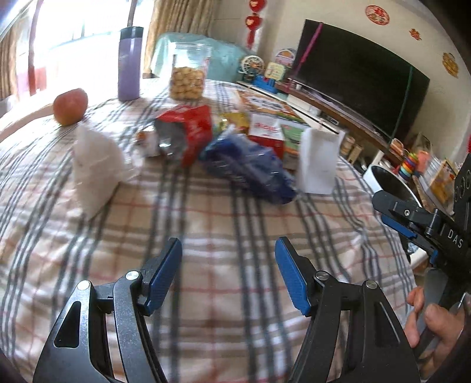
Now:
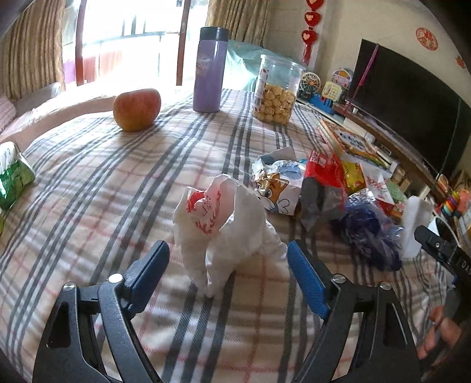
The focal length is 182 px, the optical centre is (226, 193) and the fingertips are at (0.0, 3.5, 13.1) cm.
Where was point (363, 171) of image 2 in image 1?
[254, 119]
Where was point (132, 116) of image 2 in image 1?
[66, 113]
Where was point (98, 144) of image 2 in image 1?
[41, 139]
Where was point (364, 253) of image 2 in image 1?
[240, 183]
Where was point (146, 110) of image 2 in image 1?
[76, 106]
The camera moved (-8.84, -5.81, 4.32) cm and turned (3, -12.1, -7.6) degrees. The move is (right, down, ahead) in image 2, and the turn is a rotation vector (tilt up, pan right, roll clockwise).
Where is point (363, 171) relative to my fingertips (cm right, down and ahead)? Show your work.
Same point in image 1: (254, 119)
Lens distortion: too large to triangulate
Estimated depth ≈ 20.7 cm
Right of the camera ≈ 19.8 cm
Down from the camera ≈ -3.3 cm
From the fingertips = (right, down, depth) - fingertips = (19.8, -3.3, 20.7) - (0.0, 3.5, 13.1) = (19.8, -6.8, 7.6) cm
Between the fingers? no
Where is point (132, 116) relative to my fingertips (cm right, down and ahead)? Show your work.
Same point in image 1: (66, 113)
Lens distortion: too large to triangulate
Estimated depth ≈ 25.9 cm
Right of the camera ≈ -15.9 cm
Down from the camera ≈ -13.1 cm
From the fingertips = (right, down, depth) - fingertips = (-15.9, -13.1, 25.9) - (0.0, 3.5, 13.1) = (-15.9, -16.6, 12.8) cm
Between the fingers? no
